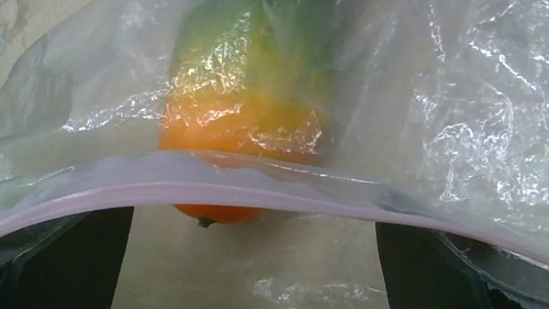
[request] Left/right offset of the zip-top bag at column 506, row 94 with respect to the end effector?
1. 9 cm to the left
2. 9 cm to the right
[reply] 2. 9 cm to the right
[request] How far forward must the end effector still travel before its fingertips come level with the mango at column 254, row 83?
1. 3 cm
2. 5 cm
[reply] 1. 3 cm
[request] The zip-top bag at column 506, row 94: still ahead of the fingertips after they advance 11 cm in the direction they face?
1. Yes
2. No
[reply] 2. No
